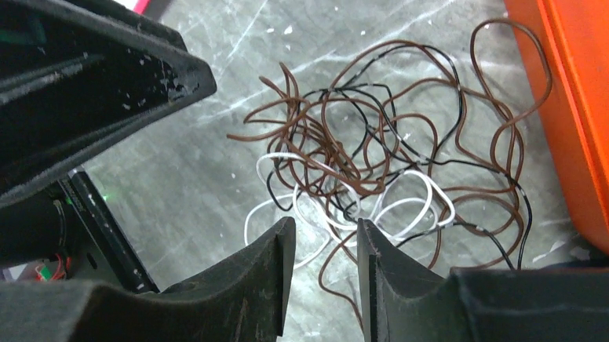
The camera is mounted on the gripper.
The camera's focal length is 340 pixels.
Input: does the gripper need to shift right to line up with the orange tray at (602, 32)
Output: Yes
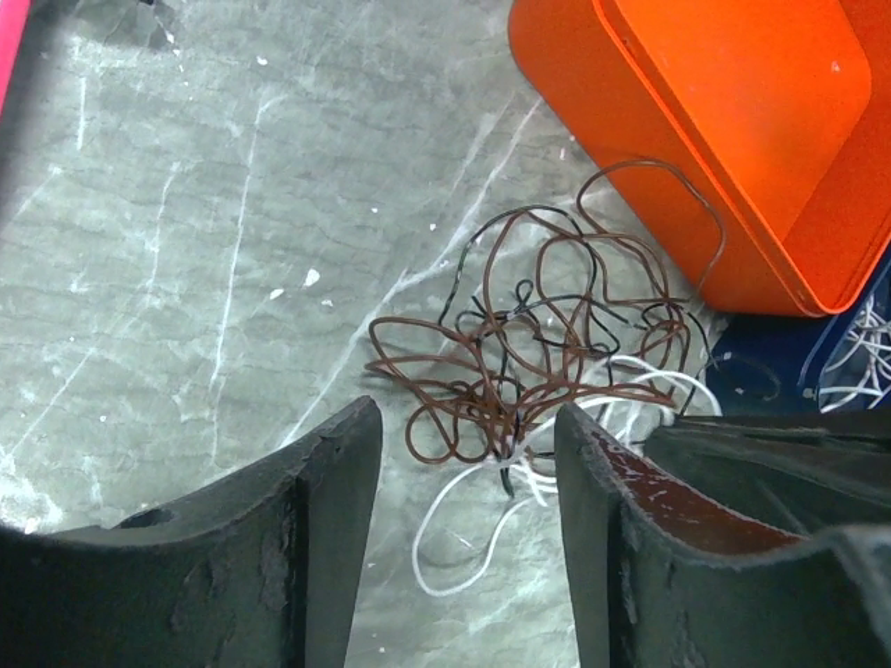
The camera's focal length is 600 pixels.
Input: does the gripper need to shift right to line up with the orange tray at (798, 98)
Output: Yes
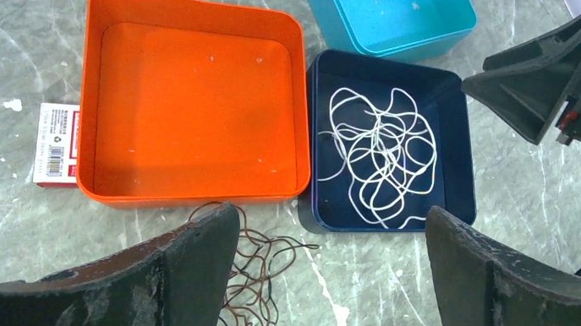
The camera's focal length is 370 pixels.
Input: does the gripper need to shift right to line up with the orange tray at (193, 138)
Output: No
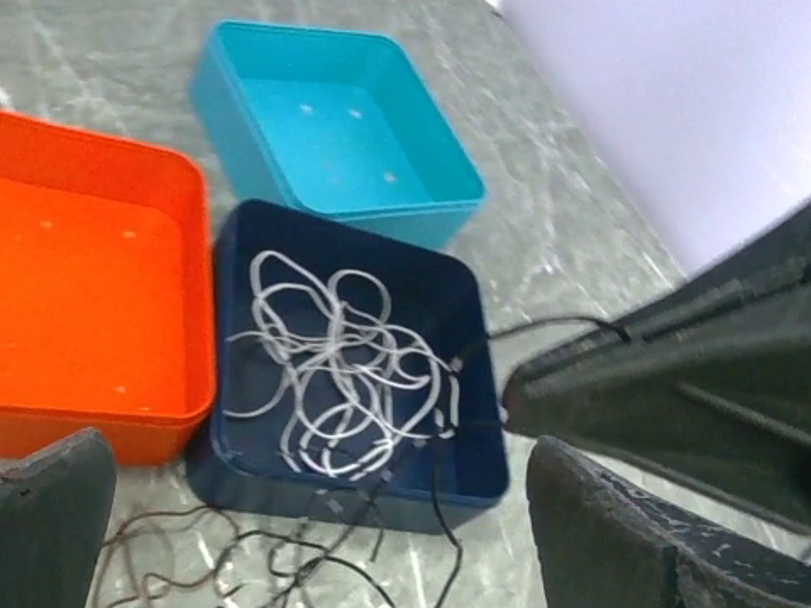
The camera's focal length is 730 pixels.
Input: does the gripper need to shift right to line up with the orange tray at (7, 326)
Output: No
